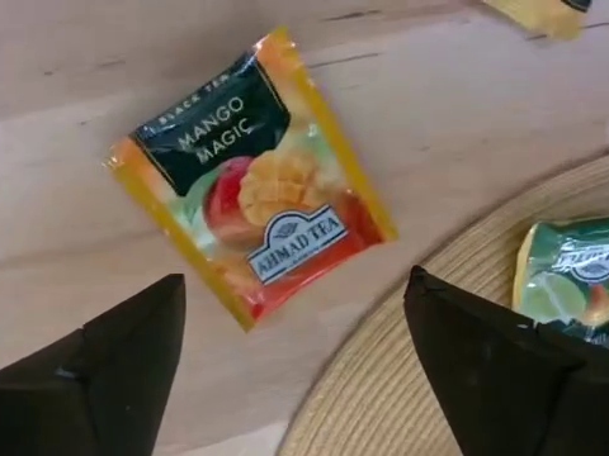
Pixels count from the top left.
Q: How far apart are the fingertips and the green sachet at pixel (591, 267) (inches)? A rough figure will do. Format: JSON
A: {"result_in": 5}
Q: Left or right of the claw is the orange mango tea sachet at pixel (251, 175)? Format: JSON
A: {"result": "left"}
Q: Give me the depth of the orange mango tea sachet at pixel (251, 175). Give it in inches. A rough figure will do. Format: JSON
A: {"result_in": 5}
